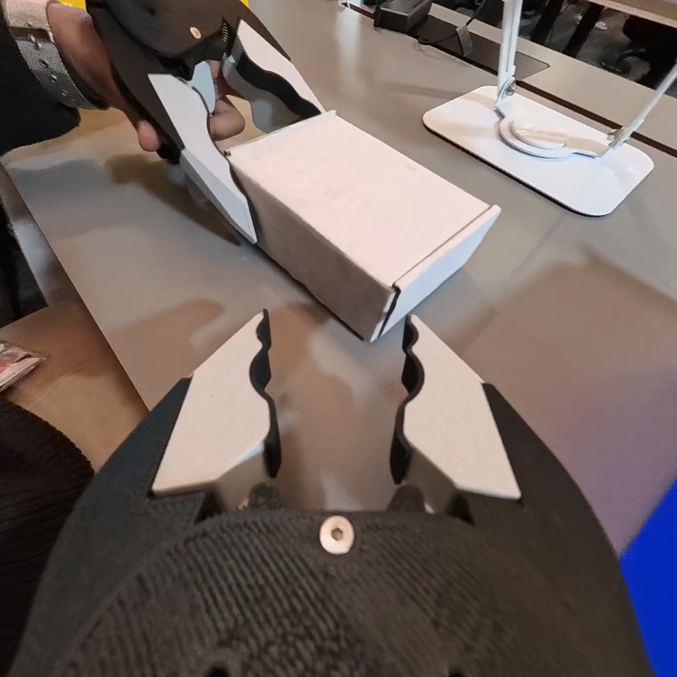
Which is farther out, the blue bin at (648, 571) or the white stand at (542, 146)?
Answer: the white stand
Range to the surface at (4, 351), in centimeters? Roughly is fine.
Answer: about 25 cm
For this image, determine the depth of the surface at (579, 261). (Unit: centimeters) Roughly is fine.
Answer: about 24 cm
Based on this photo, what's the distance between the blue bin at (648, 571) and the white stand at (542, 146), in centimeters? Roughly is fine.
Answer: about 37 cm
